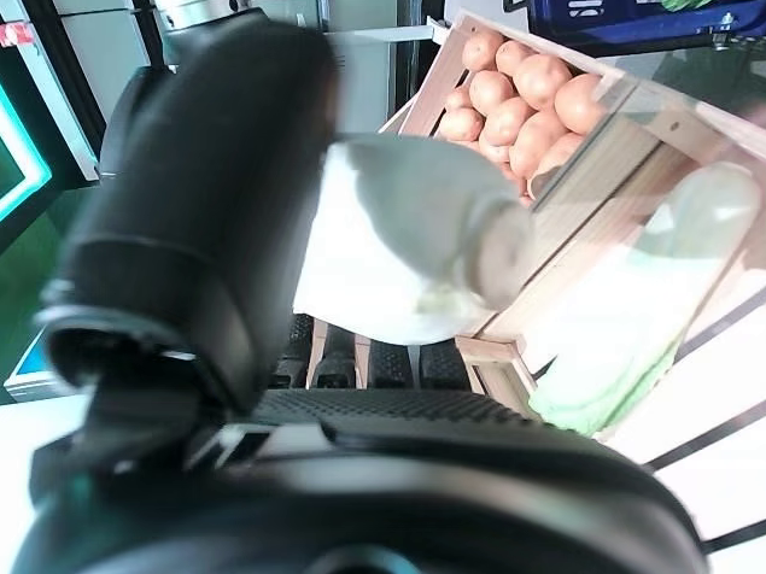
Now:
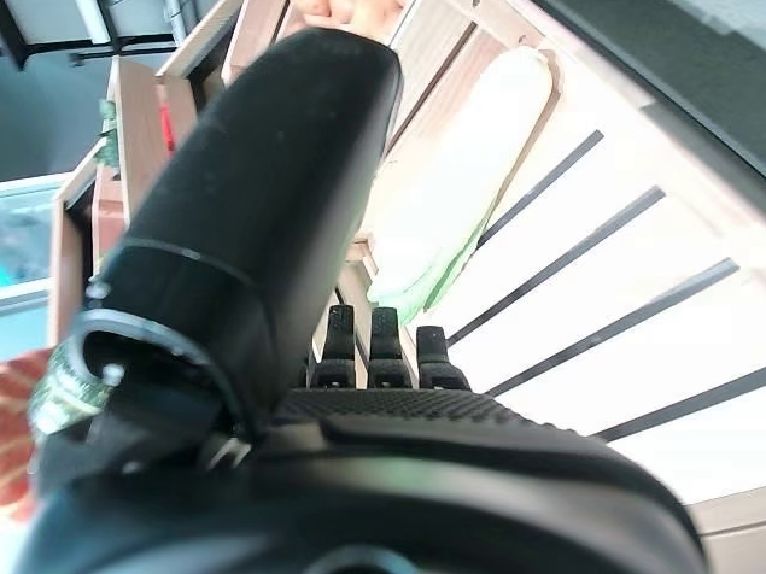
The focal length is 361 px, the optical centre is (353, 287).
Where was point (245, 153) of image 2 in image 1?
on the gripper
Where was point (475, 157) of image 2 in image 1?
[673, 266]
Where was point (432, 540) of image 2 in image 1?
on the gripper
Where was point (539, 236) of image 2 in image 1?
[760, 356]
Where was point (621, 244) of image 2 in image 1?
out of view
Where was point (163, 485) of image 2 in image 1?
on the gripper
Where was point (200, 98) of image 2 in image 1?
hidden
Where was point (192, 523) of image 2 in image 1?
on the gripper
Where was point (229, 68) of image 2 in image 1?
hidden
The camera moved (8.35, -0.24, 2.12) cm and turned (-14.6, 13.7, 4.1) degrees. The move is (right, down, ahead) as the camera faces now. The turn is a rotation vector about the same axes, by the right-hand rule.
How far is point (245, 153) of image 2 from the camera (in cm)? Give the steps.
In image 1: it moves with the camera, so can't triangulate
Estimated depth: about 6.1 cm
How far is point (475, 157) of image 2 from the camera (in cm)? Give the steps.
In image 1: (673, 266)
Lens distortion: small
With the camera's turn undone = (673, 266) rotated by (14.6, -13.7, -4.1) degrees = (550, 163)
Parallax in x = 550 - 475 = 75 px
Pixels from centre = 550 - 353 = 197 px
Depth = (focal length * move right - pixels from centre * move ahead) / parallax = (361 * 8.35 - 197 * 2.12) / 75 = (3014.35 - 417.64) / 75 = 2596.71 / 75 = 34.6 cm
